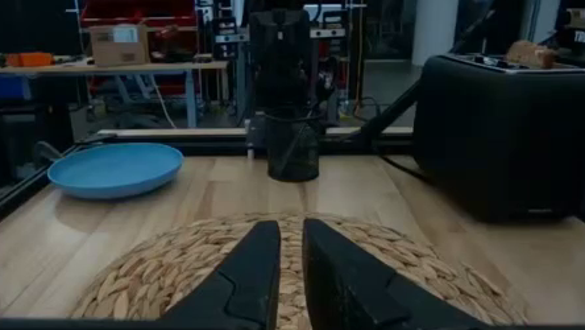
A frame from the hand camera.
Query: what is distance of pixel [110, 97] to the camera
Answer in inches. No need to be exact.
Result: 159 in
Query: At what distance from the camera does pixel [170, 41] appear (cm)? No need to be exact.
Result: 301 cm
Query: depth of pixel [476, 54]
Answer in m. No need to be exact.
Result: 0.67 m
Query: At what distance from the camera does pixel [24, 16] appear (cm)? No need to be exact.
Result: 400 cm
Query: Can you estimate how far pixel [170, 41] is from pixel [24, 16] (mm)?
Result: 2115 mm
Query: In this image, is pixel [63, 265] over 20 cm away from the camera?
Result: Yes
